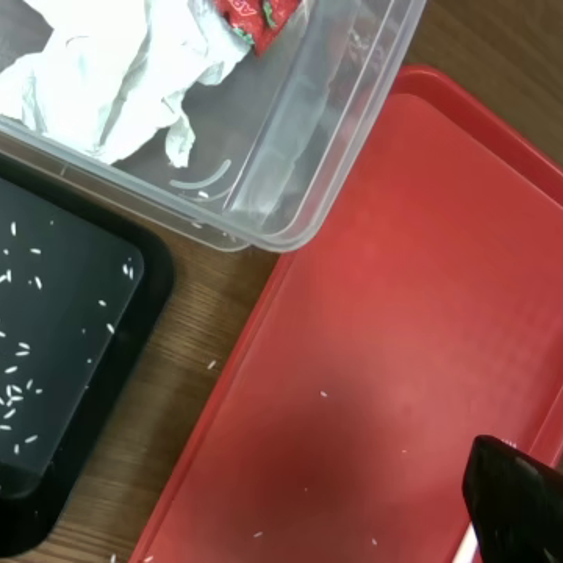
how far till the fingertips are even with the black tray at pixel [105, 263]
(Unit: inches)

7.6in more.

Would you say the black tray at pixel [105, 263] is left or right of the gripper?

left

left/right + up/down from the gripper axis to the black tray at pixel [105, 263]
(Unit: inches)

Move 2.6in to the left and 1.8in down.

